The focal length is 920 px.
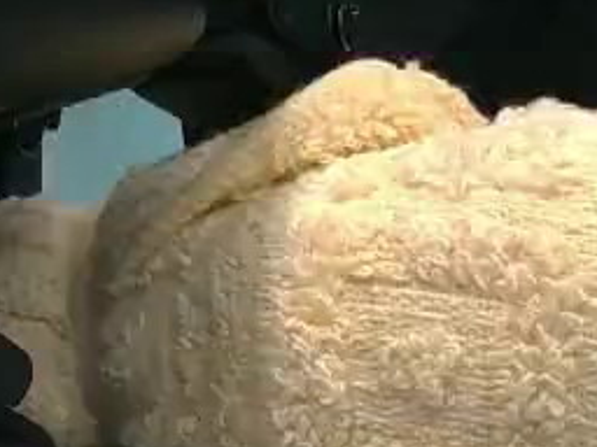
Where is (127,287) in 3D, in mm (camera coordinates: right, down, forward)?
(-20, 8, 107)

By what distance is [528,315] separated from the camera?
9.3 centimetres

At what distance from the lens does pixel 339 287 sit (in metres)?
0.097

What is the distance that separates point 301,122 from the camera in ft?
0.346

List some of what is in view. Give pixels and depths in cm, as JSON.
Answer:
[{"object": "towel", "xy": [441, 324], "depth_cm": 9.4}]

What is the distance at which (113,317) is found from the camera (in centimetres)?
10.7

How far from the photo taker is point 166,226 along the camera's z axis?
0.106 meters

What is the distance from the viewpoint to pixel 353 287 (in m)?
0.096

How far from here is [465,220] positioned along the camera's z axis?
9.7cm

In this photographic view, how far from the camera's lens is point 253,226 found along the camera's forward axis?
101mm
